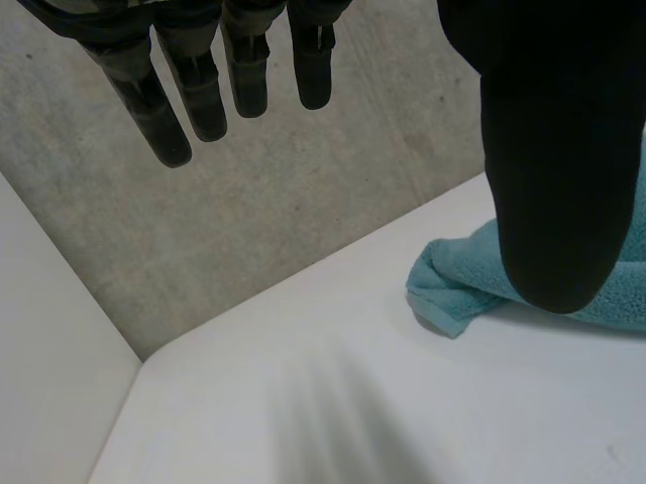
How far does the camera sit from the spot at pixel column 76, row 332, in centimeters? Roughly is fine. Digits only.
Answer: 54
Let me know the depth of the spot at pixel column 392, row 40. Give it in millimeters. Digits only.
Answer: 639
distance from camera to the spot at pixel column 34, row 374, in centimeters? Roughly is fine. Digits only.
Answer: 44
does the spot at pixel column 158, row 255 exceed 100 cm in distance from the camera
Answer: no
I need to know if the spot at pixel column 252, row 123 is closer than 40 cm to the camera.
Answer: no
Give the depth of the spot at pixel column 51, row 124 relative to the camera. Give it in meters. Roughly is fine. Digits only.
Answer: 0.57
